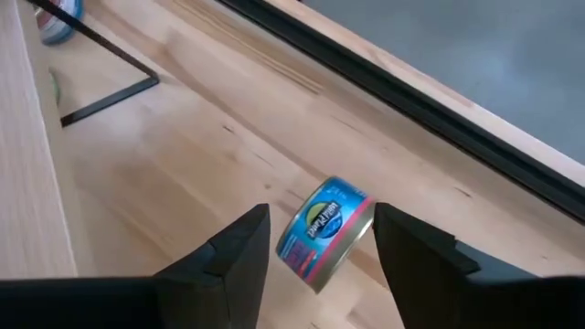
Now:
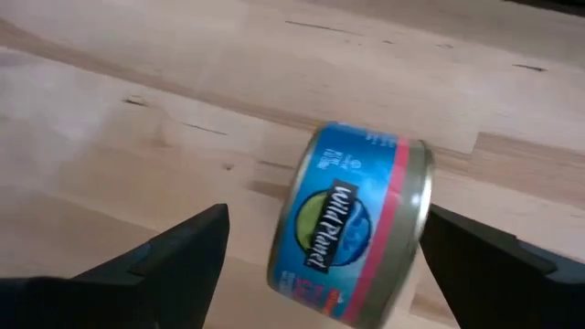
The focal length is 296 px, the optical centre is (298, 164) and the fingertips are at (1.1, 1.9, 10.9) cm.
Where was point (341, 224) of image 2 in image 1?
[328, 219]
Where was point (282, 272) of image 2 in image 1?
[291, 235]
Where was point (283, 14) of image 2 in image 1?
[330, 111]
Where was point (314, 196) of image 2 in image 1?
[321, 202]
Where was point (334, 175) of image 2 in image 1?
[332, 197]
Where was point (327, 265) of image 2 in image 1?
[315, 236]
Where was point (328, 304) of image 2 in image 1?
[307, 260]
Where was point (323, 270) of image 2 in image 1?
[312, 238]
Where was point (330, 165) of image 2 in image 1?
[332, 193]
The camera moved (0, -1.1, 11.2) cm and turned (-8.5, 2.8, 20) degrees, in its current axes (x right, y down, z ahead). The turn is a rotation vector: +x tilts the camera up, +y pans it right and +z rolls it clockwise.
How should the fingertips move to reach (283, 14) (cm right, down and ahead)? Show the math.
Same point in image 1: (330, 111)
Lens distortion: small
With the camera's turn undone = (330, 111) rotated by (8.5, -2.8, -20) degrees = (288, 60)
Disparity in y = 60 - 14 = 46 px
Pixels from centre = 60 - 164 = -104 px
Depth = (focal length × move down - pixels from centre × move ahead) / disparity = (296 × (-1.1) - (-104) × 11.2) / 46 = (-325.6 - (-1164.8)) / 46 = 839.2 / 46 = 18.2 cm
Right of the camera = (x - centre x) × depth / focal length = (283 - 298) × 18.2 / 296 = -0.9 cm
Down from the camera = (y - centre y) × depth / focal length = (14 - 164) × 18.2 / 296 = -9.2 cm
From the fingertips = (right, down, depth) - fingertips = (-0.9, -9.2, 18.2) - (1.1, 1.9, 10.9) = (-2.0, -11.1, 7.3) cm
Between the fingers? no
